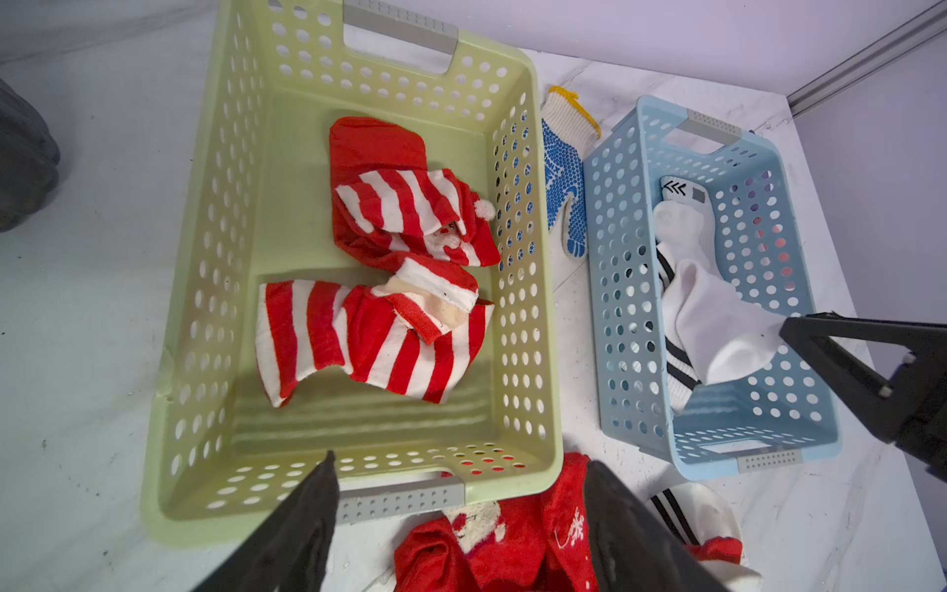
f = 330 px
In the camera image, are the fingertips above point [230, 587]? yes
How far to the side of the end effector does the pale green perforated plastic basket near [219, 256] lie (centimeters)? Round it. 14 to the left
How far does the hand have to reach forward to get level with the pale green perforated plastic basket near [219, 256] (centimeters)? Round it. 12
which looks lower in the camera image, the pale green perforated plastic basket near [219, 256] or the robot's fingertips the robot's fingertips
